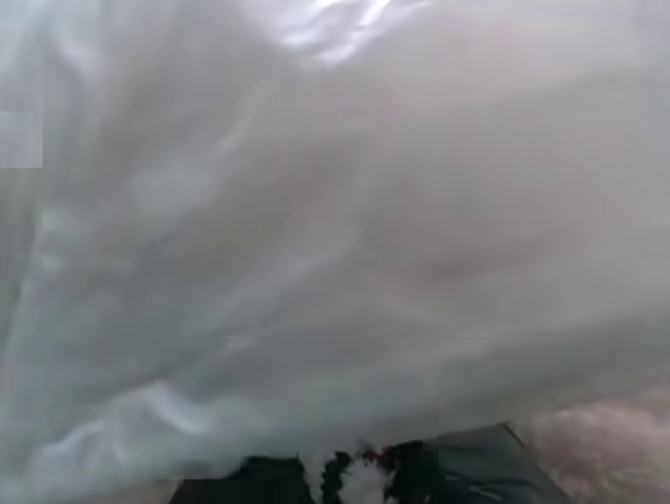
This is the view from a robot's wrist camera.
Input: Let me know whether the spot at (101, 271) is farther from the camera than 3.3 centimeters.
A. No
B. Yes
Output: B
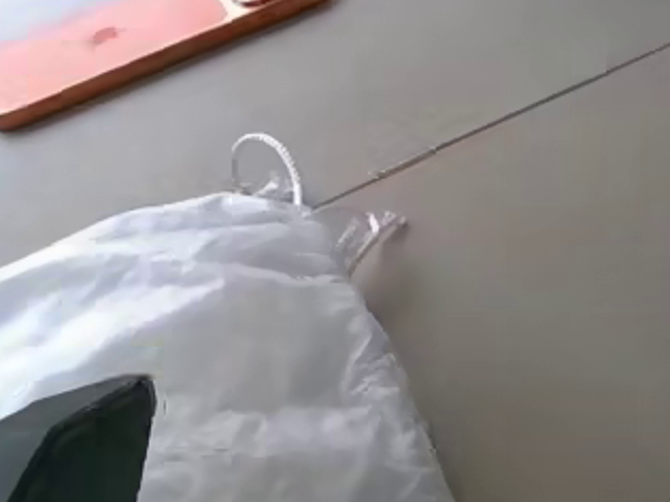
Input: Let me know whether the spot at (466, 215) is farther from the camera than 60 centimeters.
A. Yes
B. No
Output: B
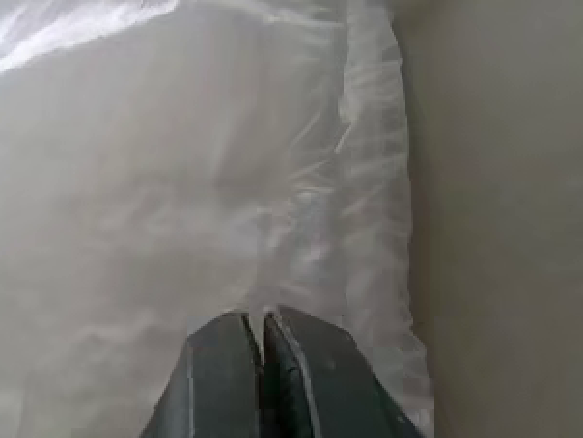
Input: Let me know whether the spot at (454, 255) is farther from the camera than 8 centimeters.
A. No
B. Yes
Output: B
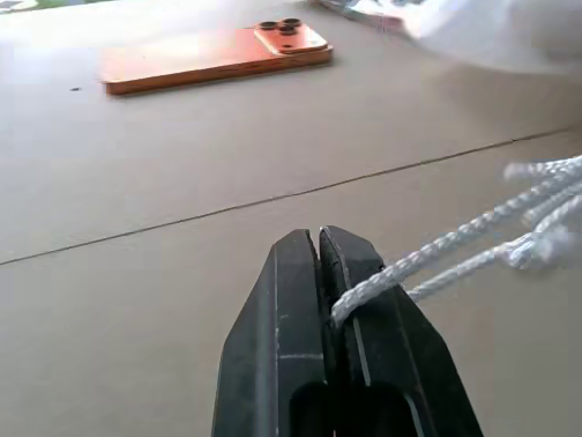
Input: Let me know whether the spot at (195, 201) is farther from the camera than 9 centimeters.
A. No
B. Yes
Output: B
